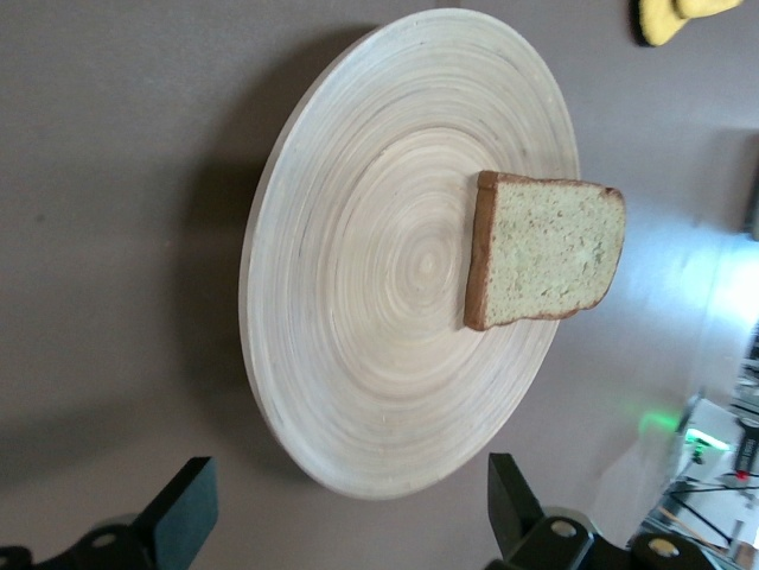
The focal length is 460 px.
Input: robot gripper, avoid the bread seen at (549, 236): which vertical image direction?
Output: down
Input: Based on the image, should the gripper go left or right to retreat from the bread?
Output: left
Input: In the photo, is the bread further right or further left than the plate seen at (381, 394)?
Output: right
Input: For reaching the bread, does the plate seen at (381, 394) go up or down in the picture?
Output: up
